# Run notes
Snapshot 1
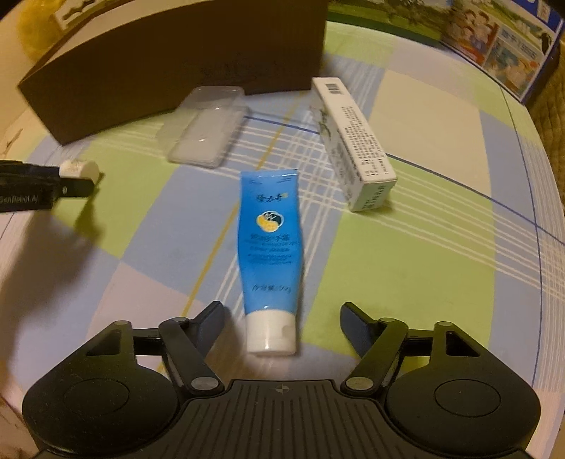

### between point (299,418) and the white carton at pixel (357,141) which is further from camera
The white carton at pixel (357,141).

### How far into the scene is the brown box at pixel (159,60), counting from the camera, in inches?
Roughly 7.4 in.

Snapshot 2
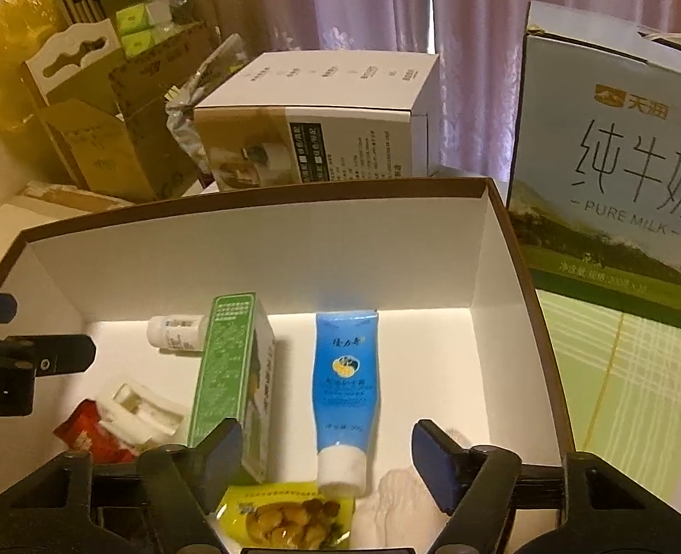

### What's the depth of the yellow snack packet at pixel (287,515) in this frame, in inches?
Roughly 8.5 in.

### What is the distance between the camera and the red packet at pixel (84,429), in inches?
Roughly 10.0 in.

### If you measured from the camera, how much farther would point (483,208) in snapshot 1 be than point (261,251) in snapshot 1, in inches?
Roughly 1.1 in.

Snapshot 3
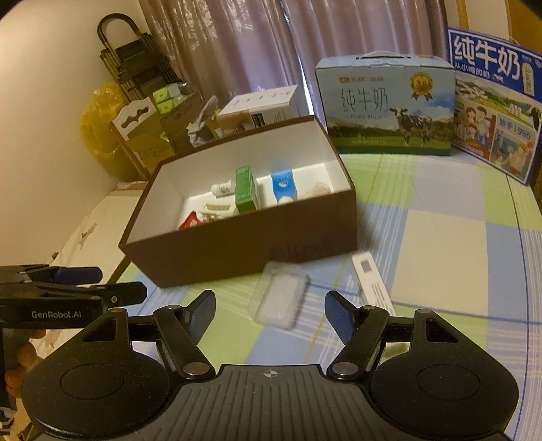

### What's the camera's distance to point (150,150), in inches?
Roughly 45.5 in.

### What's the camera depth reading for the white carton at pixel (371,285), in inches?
Roughly 10.9 in.

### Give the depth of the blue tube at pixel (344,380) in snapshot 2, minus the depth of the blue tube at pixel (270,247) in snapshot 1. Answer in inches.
4.4 in.

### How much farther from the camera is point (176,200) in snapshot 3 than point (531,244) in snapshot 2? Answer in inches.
9.4 in.

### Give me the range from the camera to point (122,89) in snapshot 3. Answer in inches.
Roughly 50.8 in.

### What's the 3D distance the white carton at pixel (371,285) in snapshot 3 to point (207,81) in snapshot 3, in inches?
Roughly 71.7 in.

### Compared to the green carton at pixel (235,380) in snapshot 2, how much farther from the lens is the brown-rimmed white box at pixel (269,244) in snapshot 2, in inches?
Roughly 1.9 in.

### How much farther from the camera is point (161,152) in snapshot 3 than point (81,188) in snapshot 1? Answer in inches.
38.2 in.

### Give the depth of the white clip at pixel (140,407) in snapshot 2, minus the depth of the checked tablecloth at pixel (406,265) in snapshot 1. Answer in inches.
3.5 in.

